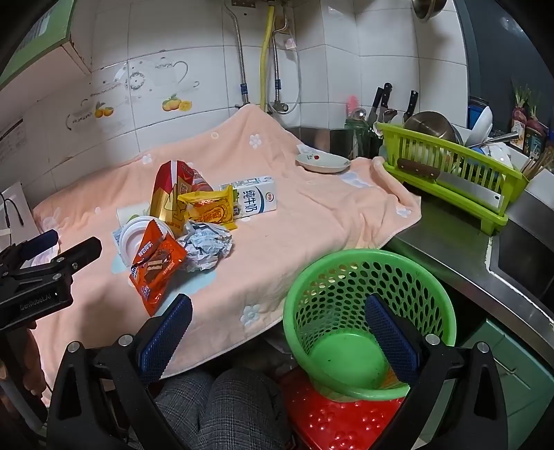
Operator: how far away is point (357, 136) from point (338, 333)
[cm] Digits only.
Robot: 66.8
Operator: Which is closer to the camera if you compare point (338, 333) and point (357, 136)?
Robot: point (338, 333)
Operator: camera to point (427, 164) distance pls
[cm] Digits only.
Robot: 40.3
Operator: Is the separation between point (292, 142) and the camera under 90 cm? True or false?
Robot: true
